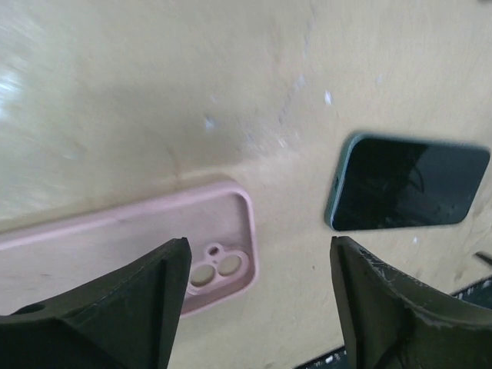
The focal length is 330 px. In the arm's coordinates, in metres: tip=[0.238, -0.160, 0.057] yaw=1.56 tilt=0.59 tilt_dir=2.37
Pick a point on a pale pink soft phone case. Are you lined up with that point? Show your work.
Pale pink soft phone case: at (204, 214)
Spot straight below the gripper: (227, 199)
Error right in the image ≈ -0.014 m
Error up in the image ≈ -0.007 m
Image right, in the arm's axes = (cos(yaw), sin(yaw)) = (cos(1.56), sin(1.56)) = (0.011, 1.000)
Image up, in the arm's axes = (-sin(yaw), cos(yaw)) = (-1.000, 0.011)
Move = error right · image right + error up · image up = -0.014 · (0.011, 1.000) + (-0.007) · (-1.000, 0.011) = (0.007, -0.014) m
New position = tip + move = (0.238, -0.160) + (0.007, -0.014) = (0.245, -0.174) m
Distance to move = √(0.007² + (-0.014)²) = 0.016 m
Lined up (within 0.02 m)? 0.016 < 0.02, so yes
